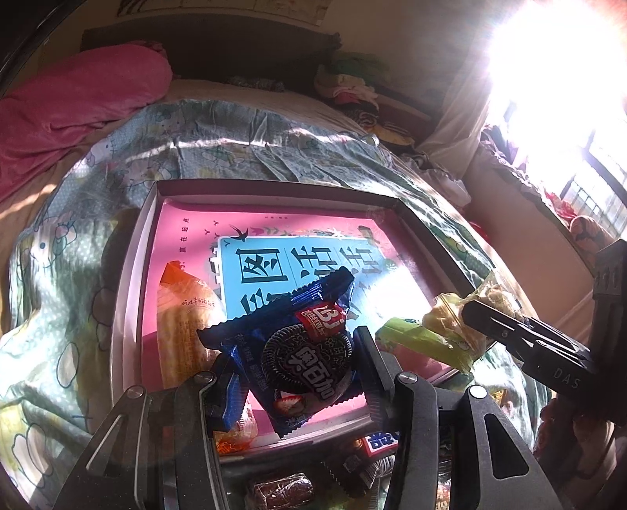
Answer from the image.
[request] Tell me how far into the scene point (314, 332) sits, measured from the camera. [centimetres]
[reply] around 9.1 centimetres
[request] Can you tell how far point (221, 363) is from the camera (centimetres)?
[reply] around 8.4 centimetres
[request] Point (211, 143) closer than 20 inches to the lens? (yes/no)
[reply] yes
